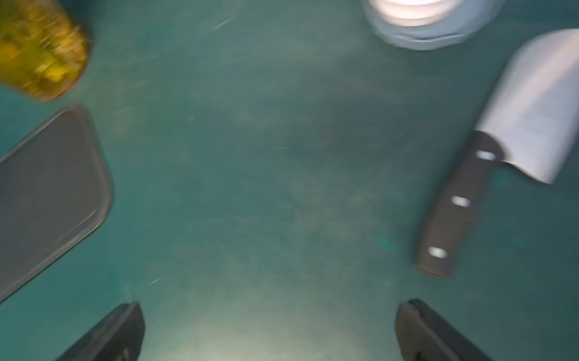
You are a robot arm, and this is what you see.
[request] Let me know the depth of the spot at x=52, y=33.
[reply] The depth is 35.9 cm.
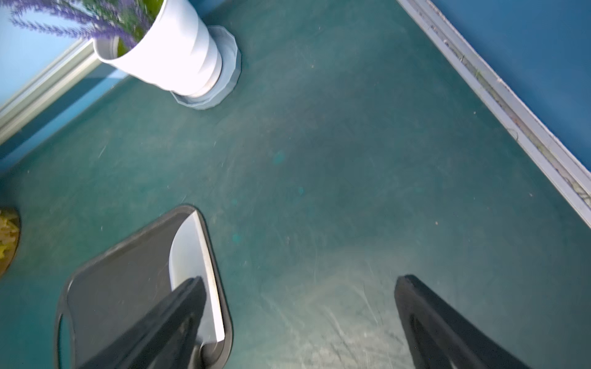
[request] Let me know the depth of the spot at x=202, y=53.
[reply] The depth is 28.6 cm.
